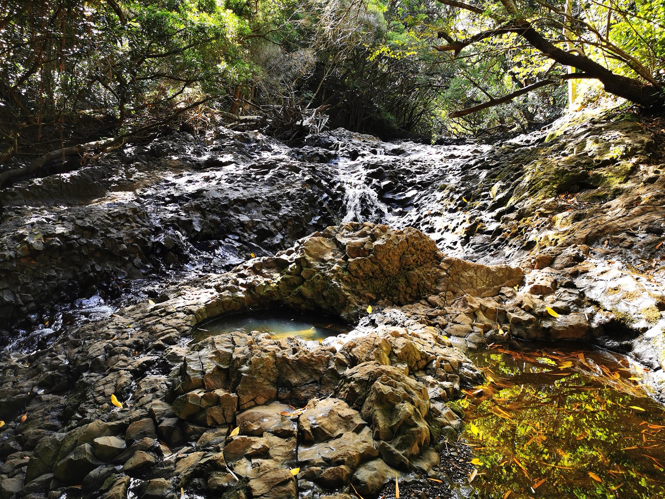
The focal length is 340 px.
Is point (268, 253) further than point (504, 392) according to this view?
Yes

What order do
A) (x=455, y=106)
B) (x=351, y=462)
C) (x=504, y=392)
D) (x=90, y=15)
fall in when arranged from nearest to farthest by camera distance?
1. (x=351, y=462)
2. (x=504, y=392)
3. (x=90, y=15)
4. (x=455, y=106)

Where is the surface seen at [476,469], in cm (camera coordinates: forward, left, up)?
(206, -88, -134)

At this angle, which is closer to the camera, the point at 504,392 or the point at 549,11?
the point at 504,392

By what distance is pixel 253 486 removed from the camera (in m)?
1.92

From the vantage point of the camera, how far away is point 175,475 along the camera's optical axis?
210 cm

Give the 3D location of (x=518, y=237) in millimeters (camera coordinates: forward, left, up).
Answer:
(5656, -3108, 199)

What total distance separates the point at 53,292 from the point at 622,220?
25.9ft

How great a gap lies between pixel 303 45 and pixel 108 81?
39.7 feet

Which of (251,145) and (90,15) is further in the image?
(251,145)

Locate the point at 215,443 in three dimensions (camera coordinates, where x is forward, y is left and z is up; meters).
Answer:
(2.27, 0.78, -1.30)

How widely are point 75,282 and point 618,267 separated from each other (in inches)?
286

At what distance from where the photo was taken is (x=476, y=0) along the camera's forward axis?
426 inches

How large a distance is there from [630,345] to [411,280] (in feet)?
7.67

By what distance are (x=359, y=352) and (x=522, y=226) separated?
4.27m

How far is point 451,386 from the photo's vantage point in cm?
282

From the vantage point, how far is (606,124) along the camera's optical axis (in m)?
6.40

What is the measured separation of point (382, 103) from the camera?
692 inches

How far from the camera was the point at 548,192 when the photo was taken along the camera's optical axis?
5879 mm

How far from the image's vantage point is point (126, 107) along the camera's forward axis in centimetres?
704

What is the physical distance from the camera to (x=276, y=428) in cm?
230

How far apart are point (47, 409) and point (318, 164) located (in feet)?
27.4

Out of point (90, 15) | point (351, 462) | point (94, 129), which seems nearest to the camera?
point (351, 462)
